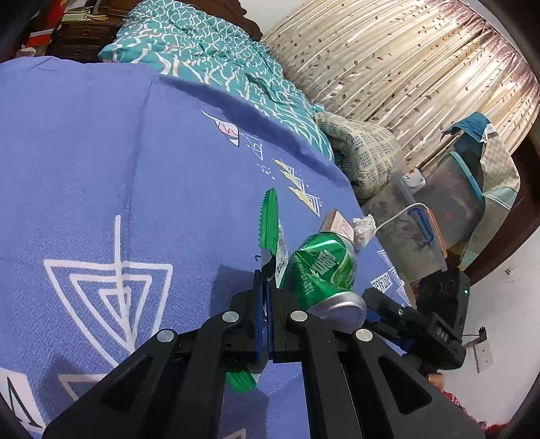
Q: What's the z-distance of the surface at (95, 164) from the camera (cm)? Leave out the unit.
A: 12
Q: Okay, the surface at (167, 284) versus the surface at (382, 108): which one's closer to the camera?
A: surface at (167, 284)
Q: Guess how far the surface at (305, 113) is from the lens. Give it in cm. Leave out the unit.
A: 86
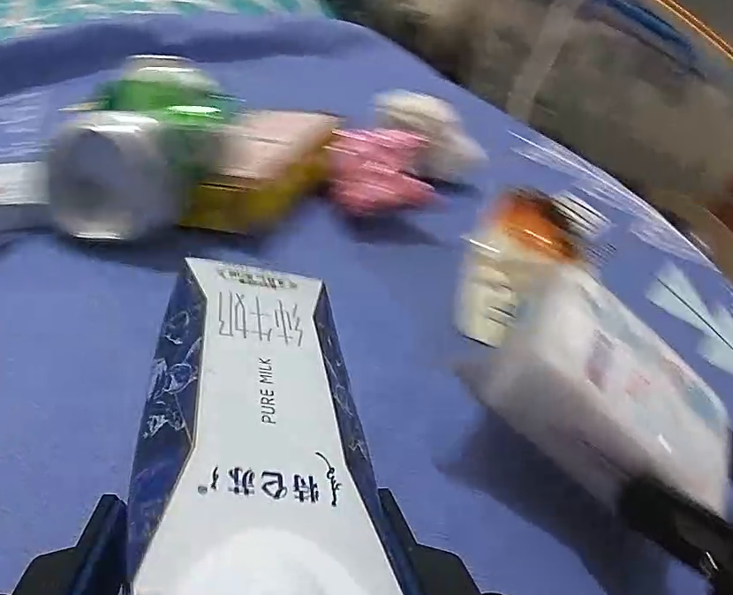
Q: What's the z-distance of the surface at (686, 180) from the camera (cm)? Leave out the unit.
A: 66
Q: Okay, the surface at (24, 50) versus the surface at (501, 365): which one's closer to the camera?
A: surface at (501, 365)
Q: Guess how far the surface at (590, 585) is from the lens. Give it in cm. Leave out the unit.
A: 17
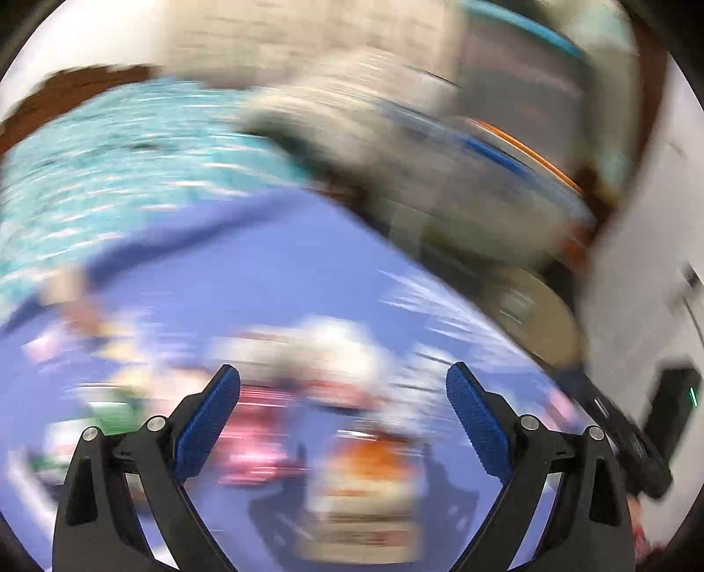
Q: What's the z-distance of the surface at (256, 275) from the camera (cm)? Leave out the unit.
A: 33
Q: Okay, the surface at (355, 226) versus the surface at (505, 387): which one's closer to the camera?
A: surface at (505, 387)
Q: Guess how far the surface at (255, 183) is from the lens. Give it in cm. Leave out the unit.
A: 51
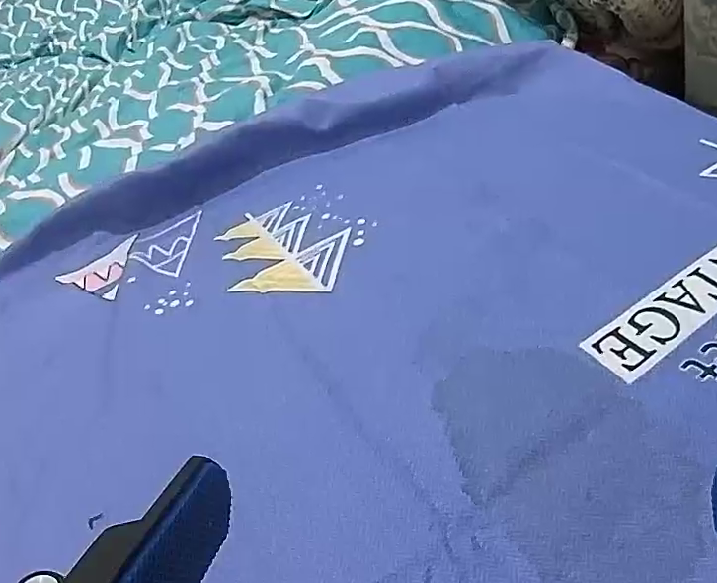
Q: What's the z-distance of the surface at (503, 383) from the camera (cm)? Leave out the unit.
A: 29
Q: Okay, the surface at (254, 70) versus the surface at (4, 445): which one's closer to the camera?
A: surface at (4, 445)
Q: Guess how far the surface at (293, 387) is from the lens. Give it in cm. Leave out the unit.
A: 32
